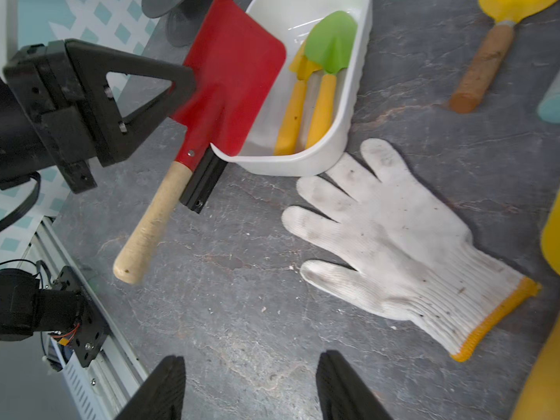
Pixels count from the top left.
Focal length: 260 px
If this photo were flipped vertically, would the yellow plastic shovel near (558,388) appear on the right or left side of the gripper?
Right
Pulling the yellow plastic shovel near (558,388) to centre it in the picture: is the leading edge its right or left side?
Left
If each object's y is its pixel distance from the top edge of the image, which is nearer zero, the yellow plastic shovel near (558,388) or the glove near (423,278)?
The glove
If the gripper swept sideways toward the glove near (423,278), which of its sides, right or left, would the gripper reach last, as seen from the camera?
Right
